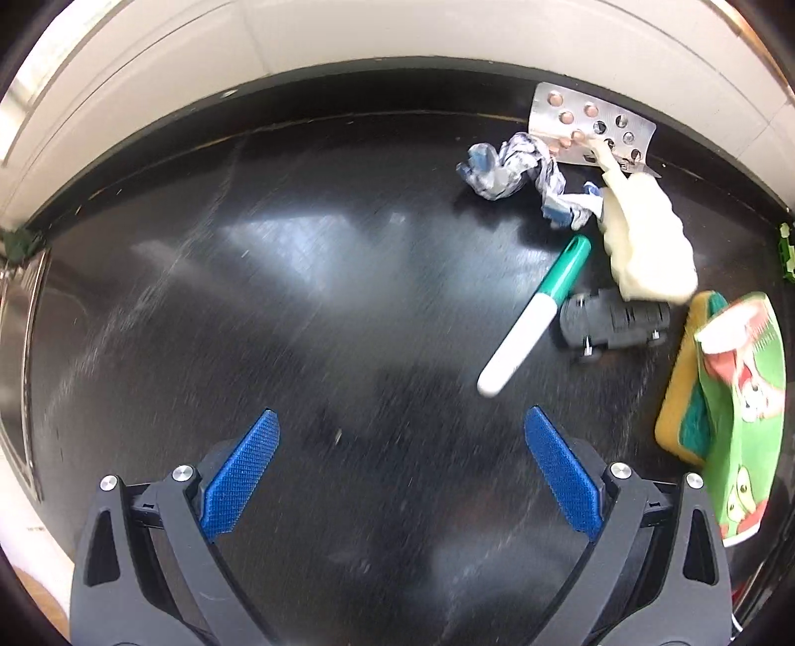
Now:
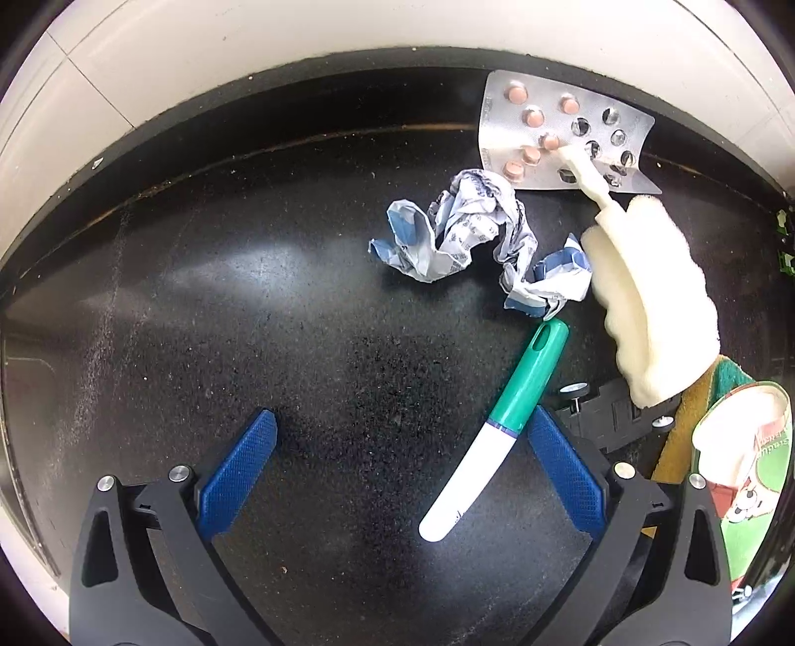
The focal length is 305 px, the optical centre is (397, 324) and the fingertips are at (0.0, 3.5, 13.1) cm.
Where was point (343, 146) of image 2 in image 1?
[436, 120]
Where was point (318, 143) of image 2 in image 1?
[418, 115]
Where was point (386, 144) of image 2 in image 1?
[466, 123]
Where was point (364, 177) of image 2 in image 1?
[450, 140]
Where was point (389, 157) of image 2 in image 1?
[468, 131]
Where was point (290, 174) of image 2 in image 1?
[395, 130]
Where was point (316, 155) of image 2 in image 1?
[416, 123]
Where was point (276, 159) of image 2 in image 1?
[385, 121]
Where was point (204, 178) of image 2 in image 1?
[322, 125]
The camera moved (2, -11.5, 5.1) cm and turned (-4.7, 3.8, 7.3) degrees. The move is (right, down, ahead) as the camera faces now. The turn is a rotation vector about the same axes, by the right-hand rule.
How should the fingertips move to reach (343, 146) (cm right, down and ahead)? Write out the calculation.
Match in image 1: (436, 120)
Lens distortion: too large to triangulate
Estimated depth ≈ 13.9 cm
Right of the camera ≈ -2.9 cm
Down from the camera ≈ -9.4 cm
From the fingertips = (right, down, depth) - fingertips = (-2.9, -9.4, 13.9) - (0.0, 3.5, 13.1) = (-2.9, -12.9, 0.8) cm
Would the fingertips close on that exact spot? no
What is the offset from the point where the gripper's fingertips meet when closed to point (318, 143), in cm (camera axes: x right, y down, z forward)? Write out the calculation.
Match in image 1: (418, 115)
Lens distortion: too large to triangulate
Estimated depth ≈ 14.0 cm
Right of the camera ≈ -4.3 cm
Down from the camera ≈ -9.8 cm
From the fingertips = (right, down, depth) - fingertips = (-4.3, -9.8, 14.0) - (0.0, 3.5, 13.1) = (-4.3, -13.3, 0.9) cm
Would the fingertips close on that exact spot? no
